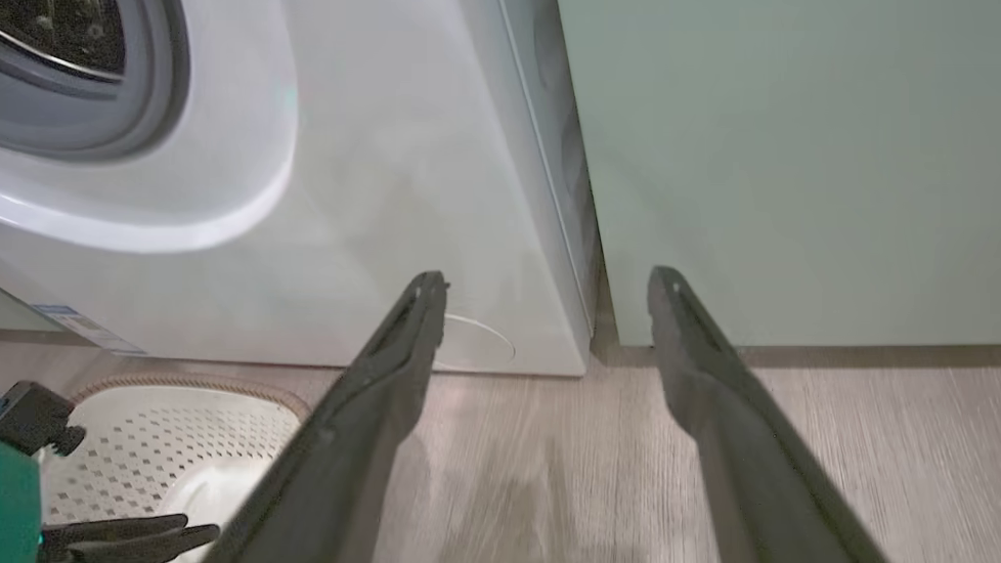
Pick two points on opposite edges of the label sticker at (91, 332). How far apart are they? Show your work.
True size ≈ 11.4 cm
Edges: (44, 304), (131, 355)
Apparent size = √((131 - 44)² + (355 - 304)²) = 101 px
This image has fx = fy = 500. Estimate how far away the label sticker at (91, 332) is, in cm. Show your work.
Distance from the camera = focal length · true size / apparent size = 500 · 11.4 / 101 = 56.4 cm
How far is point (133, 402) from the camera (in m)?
0.43
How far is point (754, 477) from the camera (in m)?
0.06
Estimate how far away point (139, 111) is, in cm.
29.9
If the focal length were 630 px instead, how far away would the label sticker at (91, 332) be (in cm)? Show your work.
Distance from the camera = focal length · true size / apparent size = 630 · 11.4 / 101 = 71.1 cm
